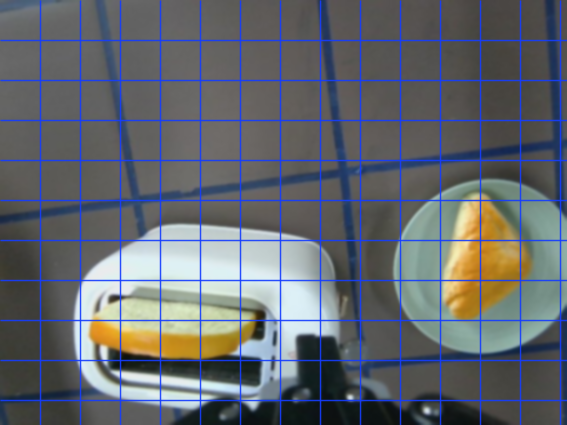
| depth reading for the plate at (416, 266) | 47.5 centimeters |
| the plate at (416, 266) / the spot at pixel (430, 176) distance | 10.5 centimeters |
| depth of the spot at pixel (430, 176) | 46.5 centimeters |
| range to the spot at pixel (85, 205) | 49.3 centimeters |
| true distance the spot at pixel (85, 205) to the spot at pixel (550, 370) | 59.8 centimeters |
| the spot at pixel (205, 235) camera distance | 43.5 centimeters |
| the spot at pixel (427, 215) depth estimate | 45.9 centimeters |
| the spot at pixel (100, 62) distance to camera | 46.3 centimeters |
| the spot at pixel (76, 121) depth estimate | 47.6 centimeters |
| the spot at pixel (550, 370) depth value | 49.4 centimeters |
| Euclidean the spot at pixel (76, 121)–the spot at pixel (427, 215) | 41.7 centimeters |
